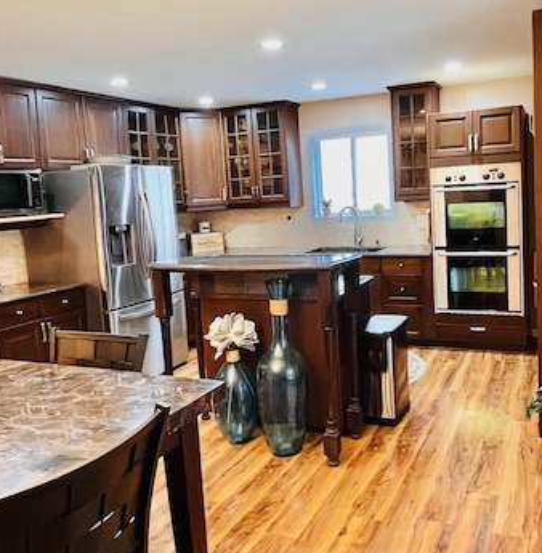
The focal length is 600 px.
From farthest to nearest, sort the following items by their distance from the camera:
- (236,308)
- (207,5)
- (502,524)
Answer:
(236,308) → (207,5) → (502,524)

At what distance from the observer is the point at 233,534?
2611 millimetres

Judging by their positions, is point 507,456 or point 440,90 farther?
point 440,90

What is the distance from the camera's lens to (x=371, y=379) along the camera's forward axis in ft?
12.1

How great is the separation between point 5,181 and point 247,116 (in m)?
2.47

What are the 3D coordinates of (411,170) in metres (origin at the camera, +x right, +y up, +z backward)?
(1.34, 1.00, -5.60)

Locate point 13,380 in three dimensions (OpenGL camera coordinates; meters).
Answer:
(-0.88, -0.36, -2.16)

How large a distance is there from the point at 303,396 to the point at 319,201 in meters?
3.29

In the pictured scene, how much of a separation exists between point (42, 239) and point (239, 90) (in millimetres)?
2054

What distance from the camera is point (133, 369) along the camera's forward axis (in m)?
2.29

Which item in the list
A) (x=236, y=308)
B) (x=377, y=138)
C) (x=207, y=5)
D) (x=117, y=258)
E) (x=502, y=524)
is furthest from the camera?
(x=377, y=138)

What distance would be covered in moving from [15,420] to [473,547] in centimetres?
180

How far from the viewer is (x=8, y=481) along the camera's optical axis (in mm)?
1355

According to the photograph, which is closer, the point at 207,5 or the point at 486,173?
the point at 207,5

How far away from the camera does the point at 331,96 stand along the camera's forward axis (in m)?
5.91

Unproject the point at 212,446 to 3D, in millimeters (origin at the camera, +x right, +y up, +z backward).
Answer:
(-338, -1018, -3594)

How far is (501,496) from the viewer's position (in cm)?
272

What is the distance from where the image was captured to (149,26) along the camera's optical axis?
332cm

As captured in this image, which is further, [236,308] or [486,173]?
[486,173]

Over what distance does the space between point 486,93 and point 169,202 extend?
10.0ft

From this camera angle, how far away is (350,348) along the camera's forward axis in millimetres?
3535

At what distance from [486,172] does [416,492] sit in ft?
9.69

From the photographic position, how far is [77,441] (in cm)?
156
